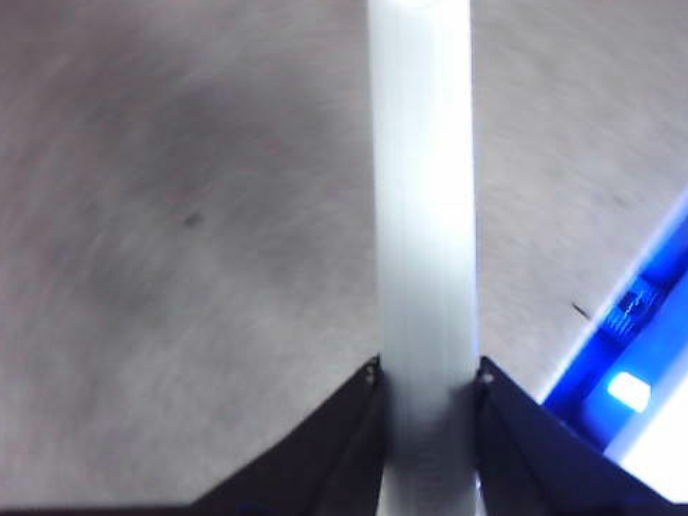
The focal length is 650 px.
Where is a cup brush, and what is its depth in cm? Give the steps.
Location: (420, 162)
Opposite edges: (378, 245), (475, 242)
Size in pixels = √((475 - 378)² + (245 - 242)²) = 97 px
Actual size ≈ 1.8 cm
Distance = focal length · actual size / size in pixels = 650 · 1.8 / 97 = 12.1 cm
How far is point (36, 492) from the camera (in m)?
0.254
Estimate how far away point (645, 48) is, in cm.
26.9
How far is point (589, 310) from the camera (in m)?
0.262
